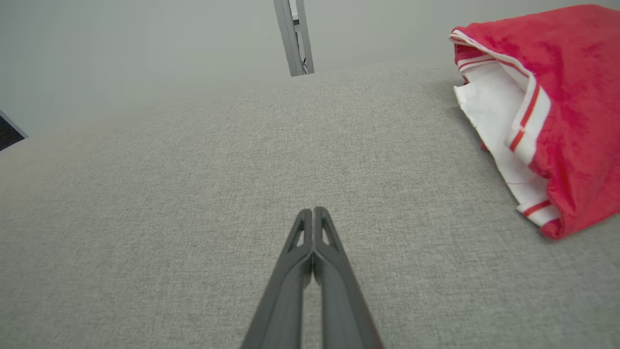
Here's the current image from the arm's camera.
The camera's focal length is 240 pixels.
Question: Is the spot at pixel 167,227 set back farther from the camera than the spot at pixel 44,139? Answer in JSON.
Answer: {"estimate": false}

Question: What's farther from the viewpoint: the garment at pixel 557,112 or the spot at pixel 323,43? Answer in JSON.
Answer: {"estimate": "spot at pixel 323,43"}

Question: Tell me how far into the scene the spot at pixel 440,334 sits, measured from the camera. Use meters. Answer in JSON.
Answer: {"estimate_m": 0.111}

Question: Find the depth of the spot at pixel 309,199. Use meters. Answer in JSON.
Answer: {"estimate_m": 0.174}

Question: How far apart, point to point, are the spot at pixel 440,334 and the garment at pixel 557,112? Use meters. Answer in JSON.
Answer: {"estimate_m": 0.156}

Question: Give me the difference in range between the spot at pixel 299,101 and the spot at pixel 208,165, the first being farther. Use meters. Answer in JSON.
Answer: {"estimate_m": 0.067}

Question: Give me the direct distance from the spot at pixel 309,199 to the spot at pixel 208,165. Use meters. Answer in JSON.
Answer: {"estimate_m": 0.109}

